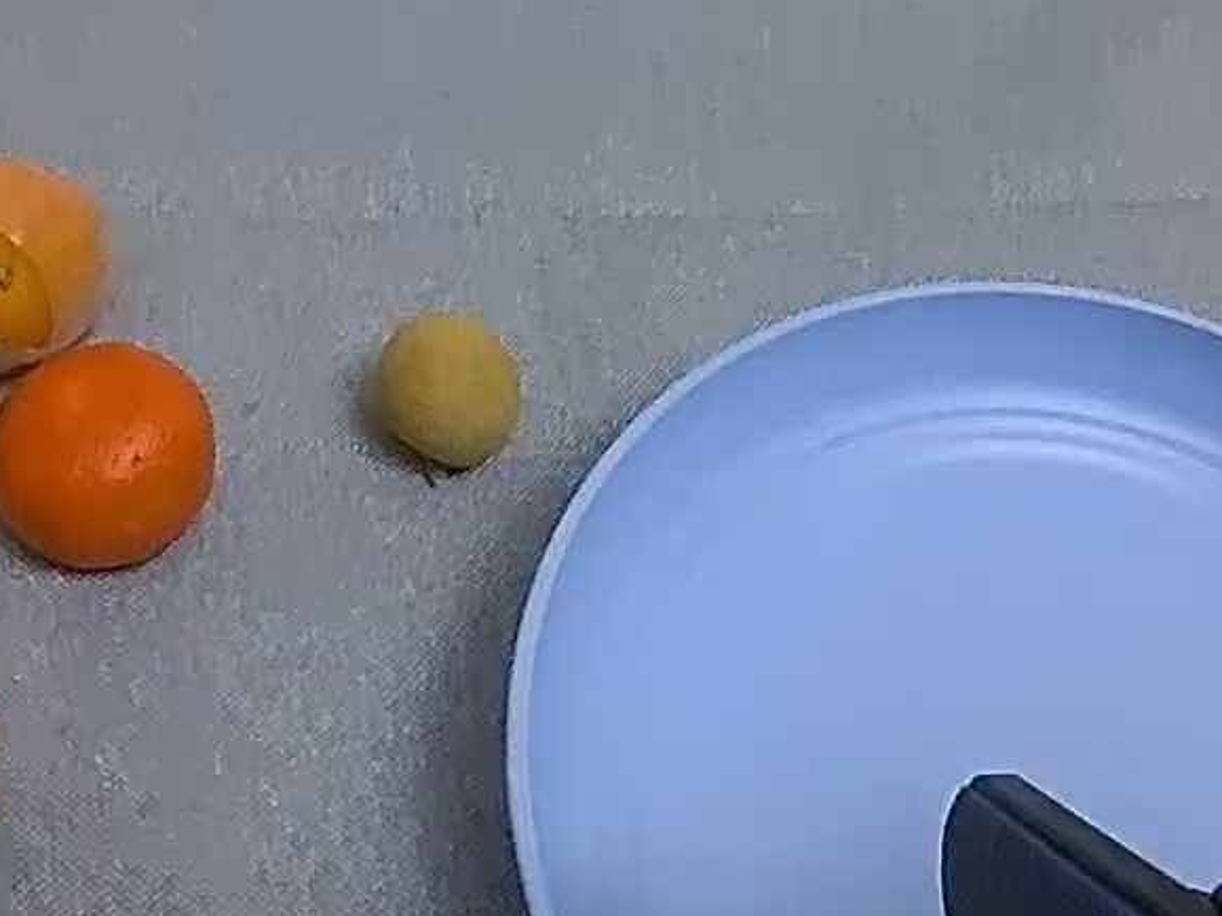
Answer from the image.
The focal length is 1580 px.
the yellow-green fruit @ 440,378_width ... 2.8 centimeters
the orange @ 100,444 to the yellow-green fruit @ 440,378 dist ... 6.1 centimeters
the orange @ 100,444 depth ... 25.5 centimeters
